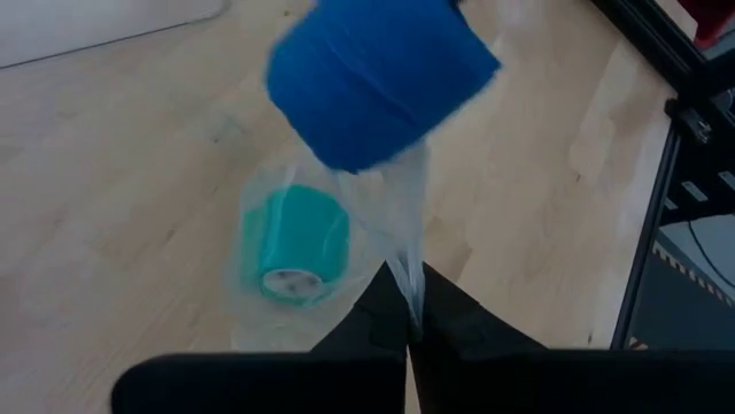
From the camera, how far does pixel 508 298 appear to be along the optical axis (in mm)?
297

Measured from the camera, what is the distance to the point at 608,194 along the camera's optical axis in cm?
38.2

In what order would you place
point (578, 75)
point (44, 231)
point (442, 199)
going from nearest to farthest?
1. point (44, 231)
2. point (442, 199)
3. point (578, 75)

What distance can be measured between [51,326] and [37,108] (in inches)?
4.66

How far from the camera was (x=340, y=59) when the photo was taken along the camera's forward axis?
9.3cm

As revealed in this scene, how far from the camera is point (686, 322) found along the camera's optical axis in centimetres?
152.5

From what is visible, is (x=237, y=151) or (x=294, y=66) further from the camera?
(x=237, y=151)

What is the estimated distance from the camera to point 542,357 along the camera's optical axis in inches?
1.42

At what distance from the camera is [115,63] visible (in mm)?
226

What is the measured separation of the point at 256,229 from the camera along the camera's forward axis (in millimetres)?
234

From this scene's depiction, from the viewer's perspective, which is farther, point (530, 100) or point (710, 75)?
point (710, 75)

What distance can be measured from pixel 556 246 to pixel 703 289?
6.155ft

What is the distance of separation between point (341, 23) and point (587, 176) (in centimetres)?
36.6

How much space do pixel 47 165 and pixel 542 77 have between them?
1.378 ft

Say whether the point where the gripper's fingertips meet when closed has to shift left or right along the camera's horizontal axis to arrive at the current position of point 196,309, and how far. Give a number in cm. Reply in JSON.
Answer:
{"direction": "left", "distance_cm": 10.8}

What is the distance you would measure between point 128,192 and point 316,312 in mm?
130

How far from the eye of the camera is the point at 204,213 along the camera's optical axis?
0.736 feet

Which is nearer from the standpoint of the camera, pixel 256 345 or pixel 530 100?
pixel 256 345

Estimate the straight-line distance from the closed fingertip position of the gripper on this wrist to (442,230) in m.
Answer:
0.19

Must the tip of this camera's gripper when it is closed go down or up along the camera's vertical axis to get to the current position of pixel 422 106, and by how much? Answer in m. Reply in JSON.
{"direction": "up", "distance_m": 0.045}

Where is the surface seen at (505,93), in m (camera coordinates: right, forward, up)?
(0.132, 0.360, 0.113)

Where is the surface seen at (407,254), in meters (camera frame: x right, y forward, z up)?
(0.010, 0.102, -0.012)

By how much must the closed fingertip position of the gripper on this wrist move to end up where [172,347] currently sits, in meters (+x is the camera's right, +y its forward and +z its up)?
(-0.117, 0.090, -0.055)

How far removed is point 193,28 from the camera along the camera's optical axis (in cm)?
25.2

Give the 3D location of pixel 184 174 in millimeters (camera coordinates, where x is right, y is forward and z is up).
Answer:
(-113, 225, 22)

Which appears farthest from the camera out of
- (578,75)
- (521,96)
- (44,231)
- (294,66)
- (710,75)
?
(710,75)

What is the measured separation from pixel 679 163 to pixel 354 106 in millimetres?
655
